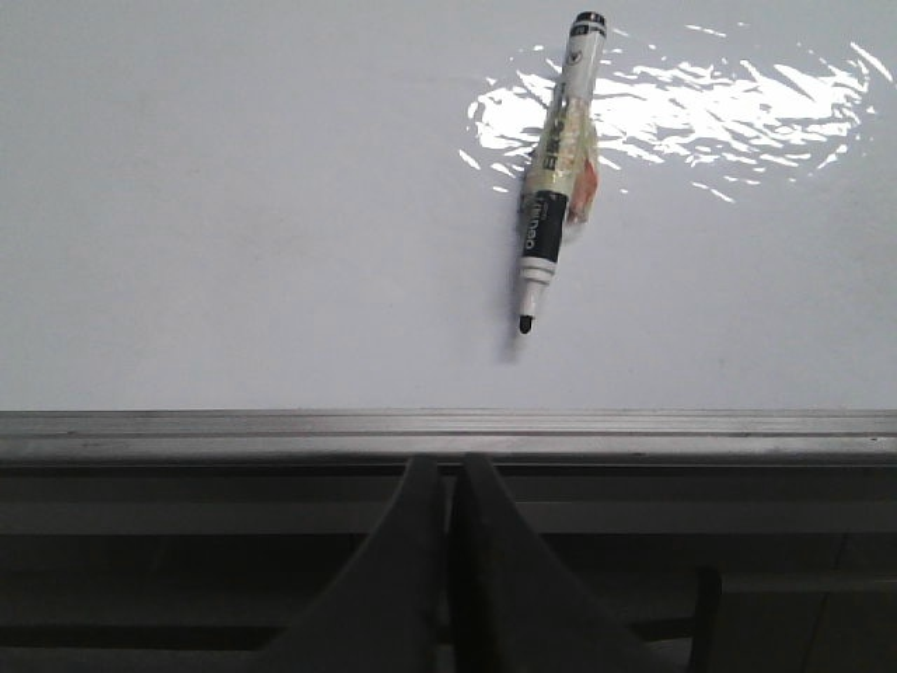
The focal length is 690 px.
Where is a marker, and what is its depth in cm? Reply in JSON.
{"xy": [562, 147], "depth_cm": 27.6}
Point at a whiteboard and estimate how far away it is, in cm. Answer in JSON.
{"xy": [259, 195], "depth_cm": 29.5}
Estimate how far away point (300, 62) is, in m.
0.310
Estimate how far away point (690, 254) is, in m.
0.294
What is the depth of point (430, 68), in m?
0.311
